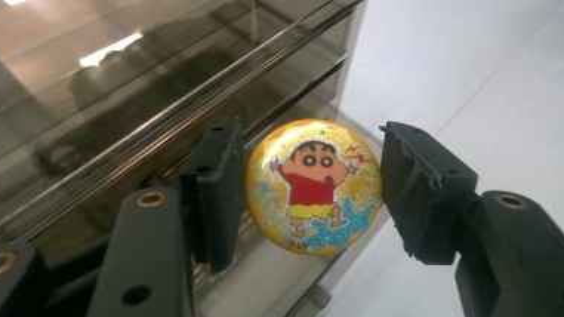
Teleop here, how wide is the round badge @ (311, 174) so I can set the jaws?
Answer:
4 cm
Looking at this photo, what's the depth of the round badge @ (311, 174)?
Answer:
9 cm
